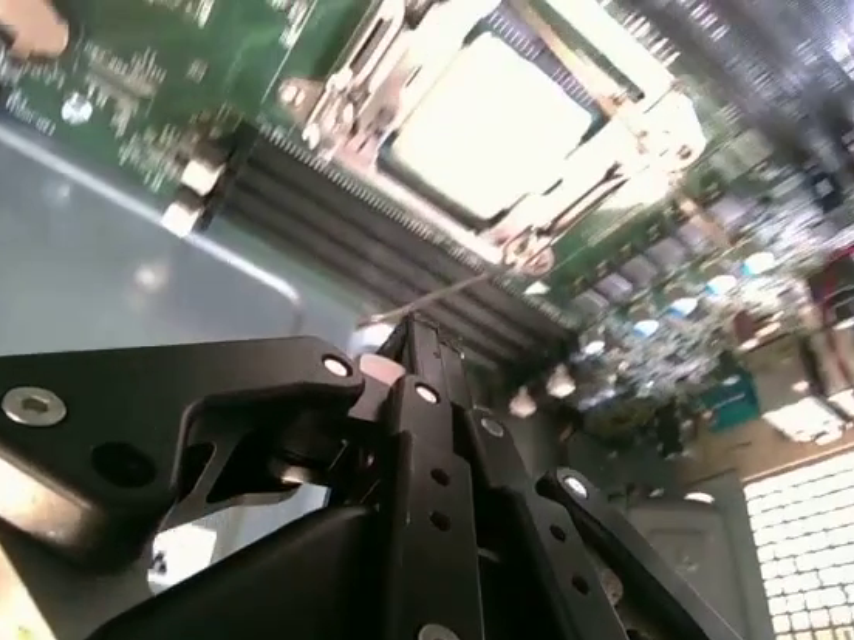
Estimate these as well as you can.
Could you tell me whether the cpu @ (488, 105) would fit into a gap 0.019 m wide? nope
